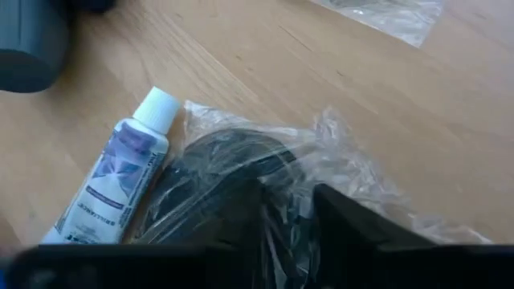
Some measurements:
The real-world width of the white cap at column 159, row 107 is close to 0.6 inches.
